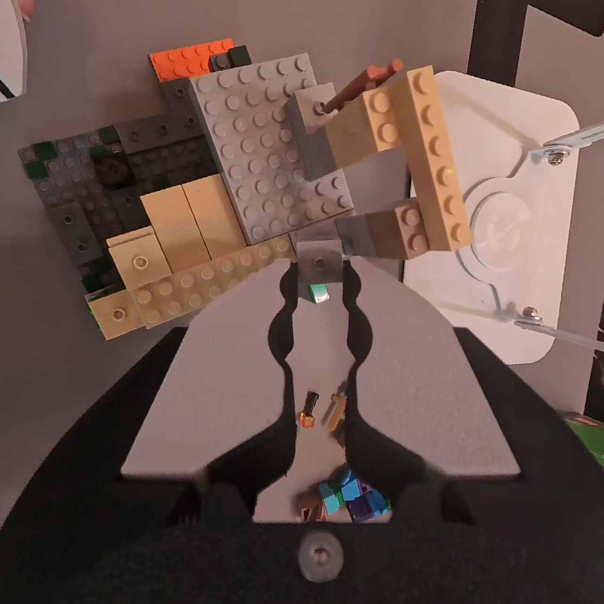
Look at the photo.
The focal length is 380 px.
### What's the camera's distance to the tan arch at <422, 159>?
Close to 100 mm.

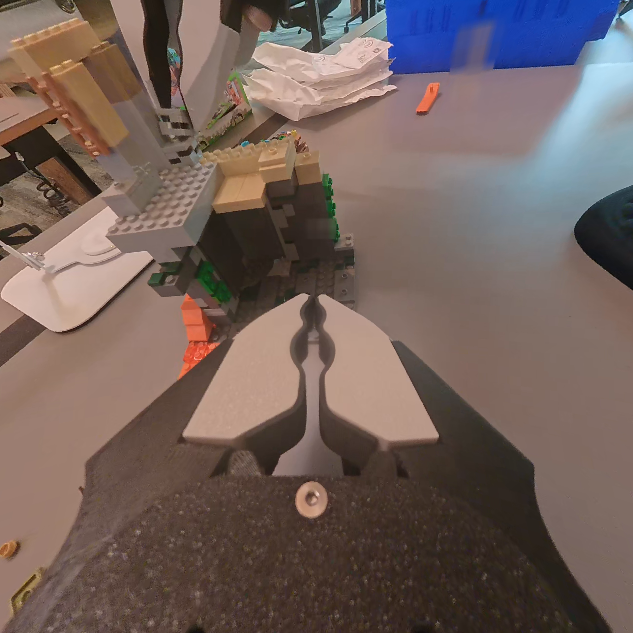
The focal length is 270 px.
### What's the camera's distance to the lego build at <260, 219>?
Close to 198 mm.

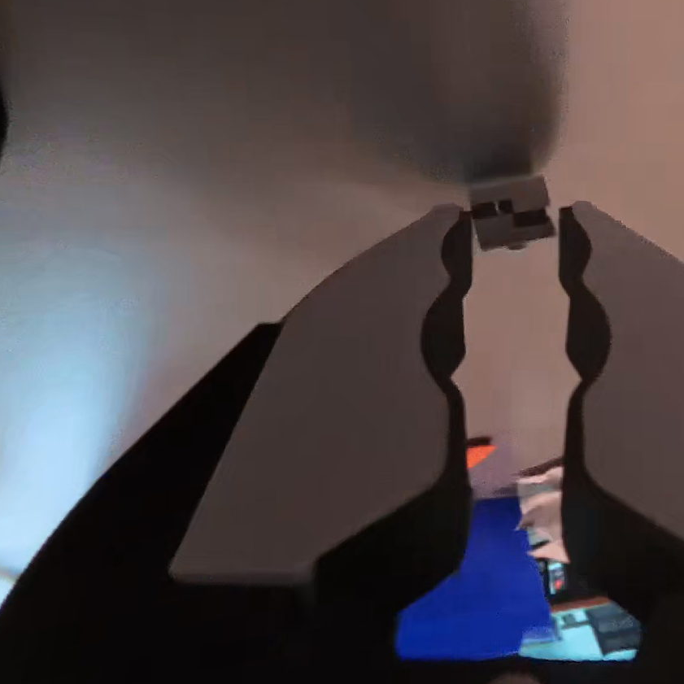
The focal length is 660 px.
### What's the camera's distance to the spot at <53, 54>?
Close to 111 mm.

